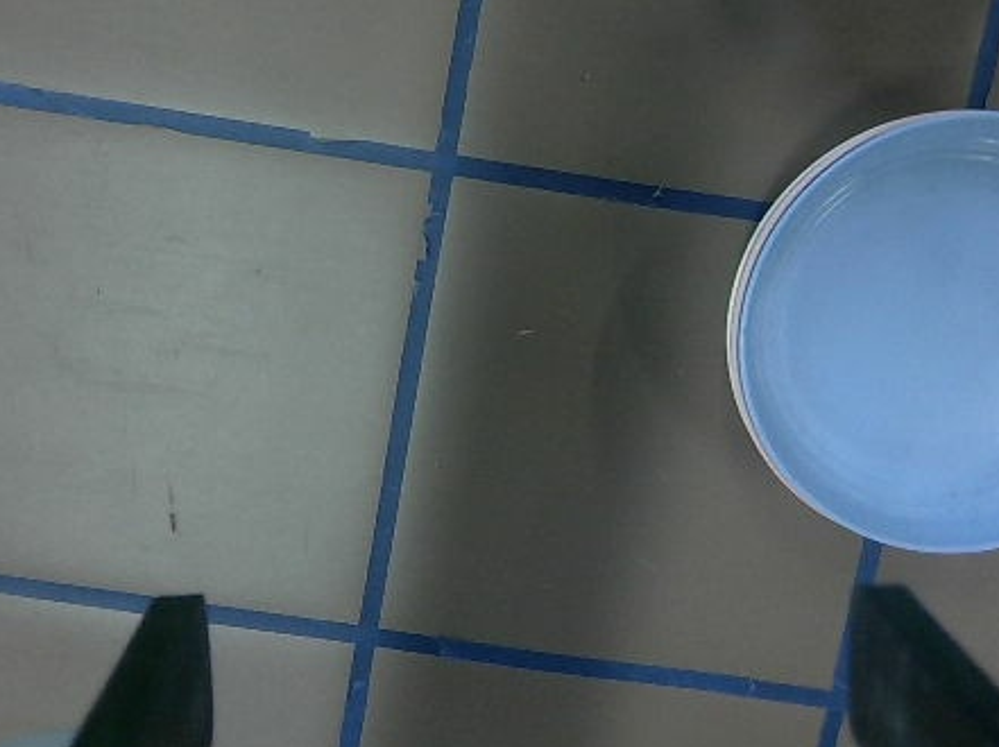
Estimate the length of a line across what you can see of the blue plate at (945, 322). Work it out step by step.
Actual size: about 20.4 cm
Opposite edges: (943, 114), (943, 551)
Size in the image = 551 - 114 = 437 px
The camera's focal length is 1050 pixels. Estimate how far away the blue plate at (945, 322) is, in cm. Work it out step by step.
Distance = focal length * actual size / size in the image = 1050 * 20.4 / 437 = 49.0 cm
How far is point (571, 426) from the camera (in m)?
0.511
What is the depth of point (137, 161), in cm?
49.1
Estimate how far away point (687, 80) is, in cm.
48.9
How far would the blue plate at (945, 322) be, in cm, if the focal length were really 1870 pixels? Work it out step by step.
Distance = focal length * actual size / size in the image = 1870 * 20.4 / 437 = 87.3 cm
